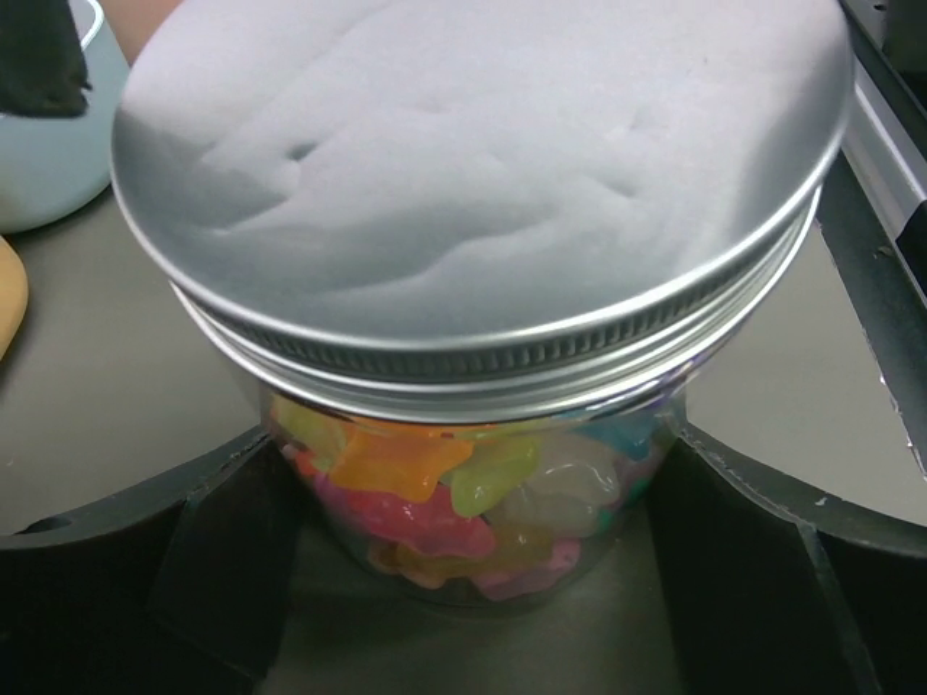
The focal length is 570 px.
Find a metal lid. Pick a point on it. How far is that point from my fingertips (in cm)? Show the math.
Where the fingertips would meet: at (474, 421), depth ≈ 14.9 cm
Metal lid: at (432, 194), depth ≈ 5.5 cm
Forward = object depth − fingertip depth = 5.5 − 14.9 = -9.4 cm
Right of the fingertips ≈ -0.5 cm
Down from the fingertips ≈ -3.4 cm
Distance = √(forward² + right² + down²) = √((-9.4)² + (-0.5)² + (-3.4)²) = 10.0 cm
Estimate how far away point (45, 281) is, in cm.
18.5
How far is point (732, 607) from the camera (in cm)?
9.0
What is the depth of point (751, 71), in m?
0.060
